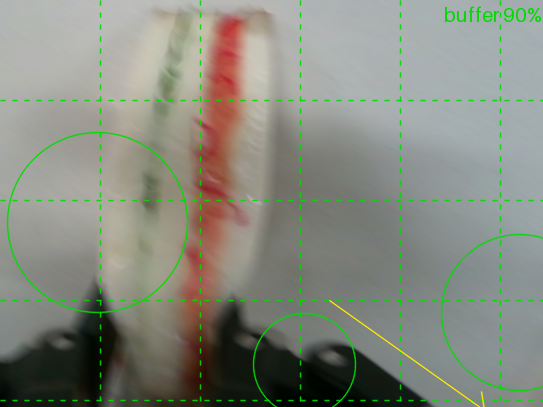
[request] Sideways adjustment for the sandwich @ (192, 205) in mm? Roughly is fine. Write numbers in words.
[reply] right: eight millimetres
